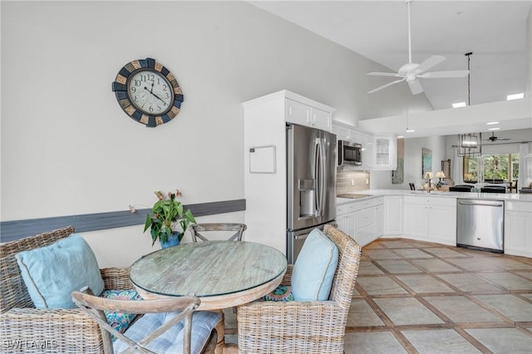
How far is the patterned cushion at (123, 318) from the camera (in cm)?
152.5
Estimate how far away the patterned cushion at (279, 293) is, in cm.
176.4
